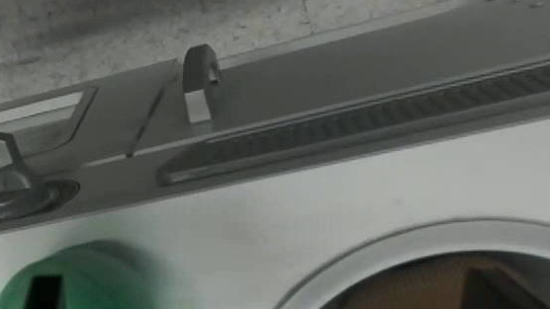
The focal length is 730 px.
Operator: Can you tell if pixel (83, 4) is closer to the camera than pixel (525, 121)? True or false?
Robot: False.
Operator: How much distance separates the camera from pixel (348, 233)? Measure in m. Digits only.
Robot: 0.256
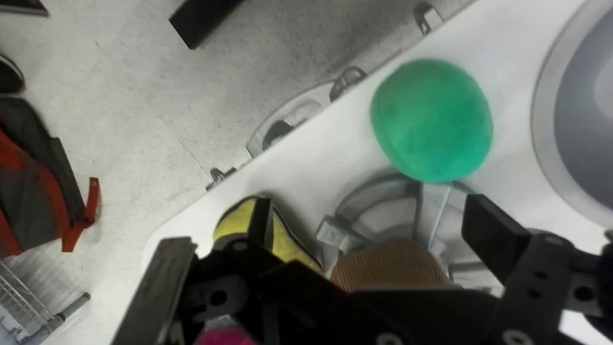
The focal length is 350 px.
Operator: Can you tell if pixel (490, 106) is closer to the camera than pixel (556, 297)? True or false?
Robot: False.
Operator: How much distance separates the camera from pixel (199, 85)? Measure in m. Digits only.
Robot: 0.785
